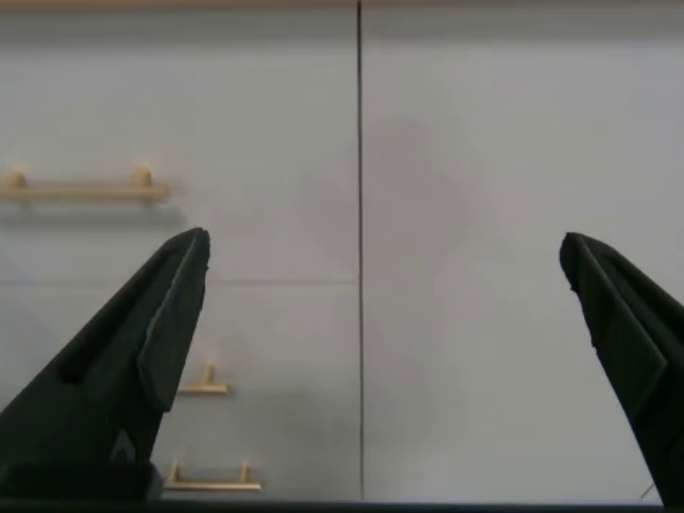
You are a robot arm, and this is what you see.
For the spot at pixel column 449, row 99 versus the spot at pixel column 275, row 473, the deeper object is the spot at pixel column 275, row 473.
For the spot at pixel column 654, row 180 versus the spot at pixel column 411, row 356, the deeper object is the spot at pixel column 411, row 356.
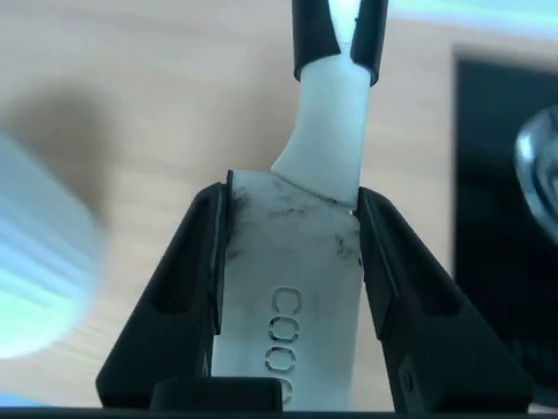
For the spot at pixel column 317, row 153 versus the spot at pixel column 478, row 293, the deeper object is the spot at pixel column 478, row 293.
For the spot at pixel column 529, row 238 versus the spot at pixel column 319, row 242, the deeper object is the spot at pixel column 529, row 238.
